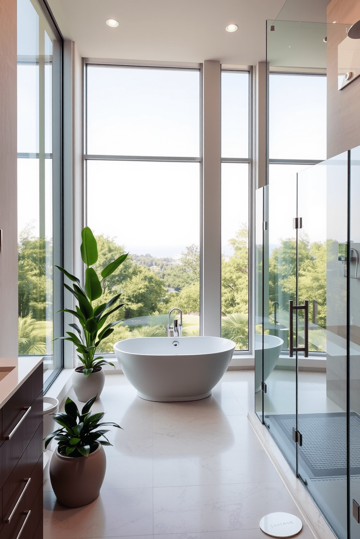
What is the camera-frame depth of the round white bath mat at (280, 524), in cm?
190.7
